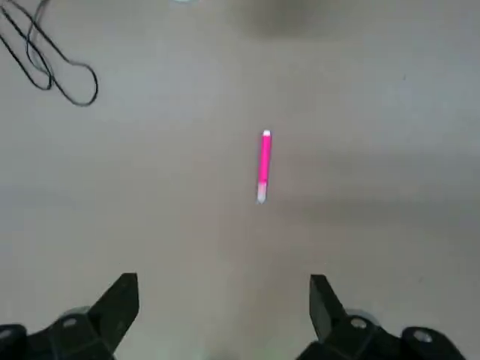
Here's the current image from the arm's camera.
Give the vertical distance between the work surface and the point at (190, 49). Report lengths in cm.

about 0.0cm

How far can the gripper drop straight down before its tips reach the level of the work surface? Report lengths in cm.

about 41.6cm

